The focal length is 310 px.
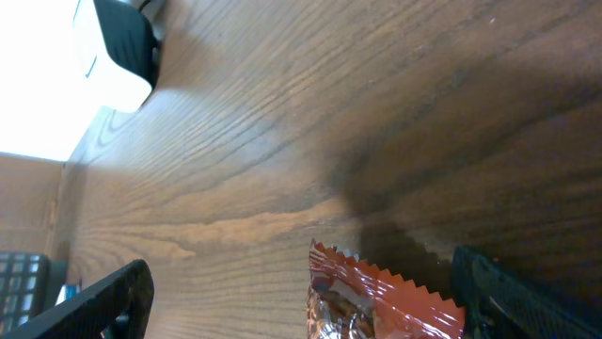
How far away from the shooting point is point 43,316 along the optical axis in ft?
0.209

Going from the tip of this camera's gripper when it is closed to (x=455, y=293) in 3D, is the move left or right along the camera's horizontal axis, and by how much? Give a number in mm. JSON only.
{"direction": "right", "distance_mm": 50}

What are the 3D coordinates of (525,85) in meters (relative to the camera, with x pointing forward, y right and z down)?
(0.090, 0.068, -0.025)

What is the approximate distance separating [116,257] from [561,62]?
430 mm

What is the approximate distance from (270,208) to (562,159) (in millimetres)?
125

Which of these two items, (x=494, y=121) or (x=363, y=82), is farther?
(x=363, y=82)

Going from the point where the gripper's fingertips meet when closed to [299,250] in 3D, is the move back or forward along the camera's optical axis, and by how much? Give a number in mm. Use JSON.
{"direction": "forward", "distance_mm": 53}

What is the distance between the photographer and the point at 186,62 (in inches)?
11.53

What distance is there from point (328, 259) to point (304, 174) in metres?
0.057

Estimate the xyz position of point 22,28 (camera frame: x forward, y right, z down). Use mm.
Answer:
(450, -410, -207)

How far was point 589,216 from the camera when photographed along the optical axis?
0.076 meters

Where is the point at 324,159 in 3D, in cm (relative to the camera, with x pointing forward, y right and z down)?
(14.5, 1.2, -0.4)

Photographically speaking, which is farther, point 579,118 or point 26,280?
point 26,280

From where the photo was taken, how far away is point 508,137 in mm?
92

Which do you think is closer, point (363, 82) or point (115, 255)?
point (363, 82)

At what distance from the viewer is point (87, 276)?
1.500 ft

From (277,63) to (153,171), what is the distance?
0.199 metres

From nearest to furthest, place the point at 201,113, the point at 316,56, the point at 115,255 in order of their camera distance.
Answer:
the point at 316,56 → the point at 201,113 → the point at 115,255

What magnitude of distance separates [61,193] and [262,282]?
965 mm

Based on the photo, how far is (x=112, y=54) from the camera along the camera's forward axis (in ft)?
1.106

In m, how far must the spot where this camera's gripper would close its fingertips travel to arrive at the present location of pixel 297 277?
0.053

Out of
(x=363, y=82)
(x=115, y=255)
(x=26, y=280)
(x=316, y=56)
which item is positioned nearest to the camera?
(x=363, y=82)

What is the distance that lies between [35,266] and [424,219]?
721mm

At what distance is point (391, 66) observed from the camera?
126mm

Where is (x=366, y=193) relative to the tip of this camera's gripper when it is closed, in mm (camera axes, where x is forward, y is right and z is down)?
(30, 28, -24)

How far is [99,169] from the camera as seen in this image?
523 millimetres

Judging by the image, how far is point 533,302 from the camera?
0.214 feet
